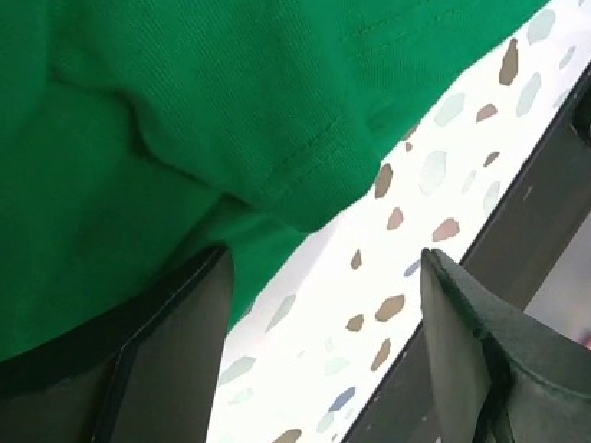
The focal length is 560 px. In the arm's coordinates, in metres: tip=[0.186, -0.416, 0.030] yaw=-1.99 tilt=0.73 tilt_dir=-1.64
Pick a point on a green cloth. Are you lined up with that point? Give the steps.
Green cloth: at (170, 28)
Going straight down, the gripper lands at: (298, 233)
Gap right in the picture ≈ -0.030 m
Gap up in the picture ≈ 0.069 m
Picture right, in the arm's axes = (cos(yaw), sin(yaw)) = (cos(-1.99), sin(-1.99)) = (-0.407, -0.913)
Picture up, in the arm's axes = (-sin(yaw), cos(yaw)) = (0.913, -0.407)
Move = gap right × picture right + gap up × picture up = -0.030 × (-0.407, -0.913) + 0.069 × (0.913, -0.407) = (0.075, -0.001) m
Goal = tip + move = (0.186, -0.416) + (0.075, -0.001) = (0.261, -0.417) m
Distance to move = √(0.075² + (-0.001)²) = 0.075 m
Lined up (within 0.02 m)? 0.075 ≥ 0.02, so no
